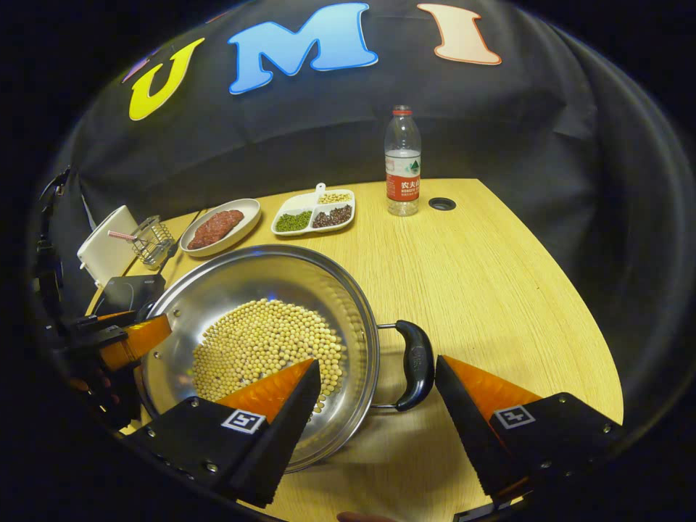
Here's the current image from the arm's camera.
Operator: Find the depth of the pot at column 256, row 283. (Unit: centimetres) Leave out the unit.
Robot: 27.7
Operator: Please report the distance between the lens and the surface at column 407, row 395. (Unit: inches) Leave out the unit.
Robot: 4.7
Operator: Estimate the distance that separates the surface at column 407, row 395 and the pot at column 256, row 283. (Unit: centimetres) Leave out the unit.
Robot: 22.8
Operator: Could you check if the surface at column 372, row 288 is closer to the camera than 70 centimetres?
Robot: yes
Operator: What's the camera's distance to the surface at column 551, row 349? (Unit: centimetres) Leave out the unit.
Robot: 15.9
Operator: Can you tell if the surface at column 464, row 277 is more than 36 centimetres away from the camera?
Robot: no
